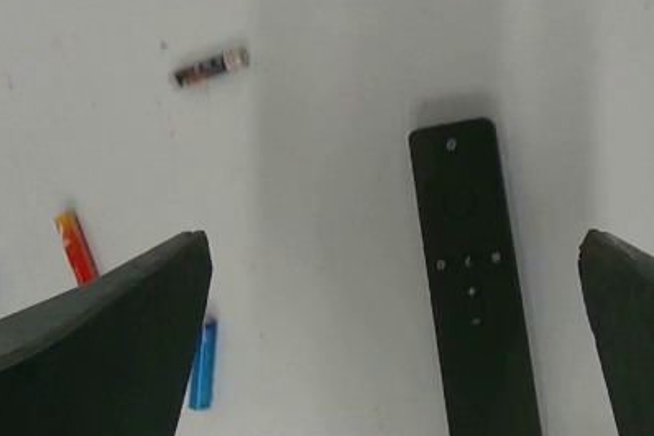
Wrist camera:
Considering the purple-blue battery at 199,398 and the remote, which is closer to the gripper's fingertip position? remote
If the gripper wants to line up with the red-orange battery at 74,245, which way should it move laterally? left
